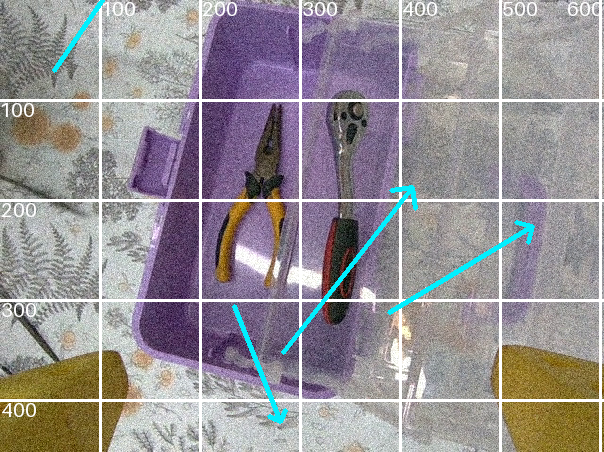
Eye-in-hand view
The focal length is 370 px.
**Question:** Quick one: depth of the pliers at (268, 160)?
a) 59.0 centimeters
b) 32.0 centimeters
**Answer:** b) 32.0 centimeters

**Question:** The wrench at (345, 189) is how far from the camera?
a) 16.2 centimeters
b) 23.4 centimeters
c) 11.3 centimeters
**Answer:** b) 23.4 centimeters

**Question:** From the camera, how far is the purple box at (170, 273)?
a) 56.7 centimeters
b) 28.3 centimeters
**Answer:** b) 28.3 centimeters

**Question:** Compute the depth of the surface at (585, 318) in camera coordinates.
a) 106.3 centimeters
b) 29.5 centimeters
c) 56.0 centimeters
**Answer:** b) 29.5 centimeters

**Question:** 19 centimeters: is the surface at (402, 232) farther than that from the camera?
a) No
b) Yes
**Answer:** b) Yes

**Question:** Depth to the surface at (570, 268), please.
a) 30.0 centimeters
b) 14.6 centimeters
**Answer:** a) 30.0 centimeters

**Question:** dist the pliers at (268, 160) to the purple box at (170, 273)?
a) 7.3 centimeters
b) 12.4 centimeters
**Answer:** b) 12.4 centimeters

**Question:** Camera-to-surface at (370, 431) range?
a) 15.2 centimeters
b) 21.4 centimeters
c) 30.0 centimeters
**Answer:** c) 30.0 centimeters

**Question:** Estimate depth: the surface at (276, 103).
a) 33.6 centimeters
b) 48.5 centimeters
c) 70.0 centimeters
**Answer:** a) 33.6 centimeters

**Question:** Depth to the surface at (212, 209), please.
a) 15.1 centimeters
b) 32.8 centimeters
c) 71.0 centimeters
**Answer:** b) 32.8 centimeters

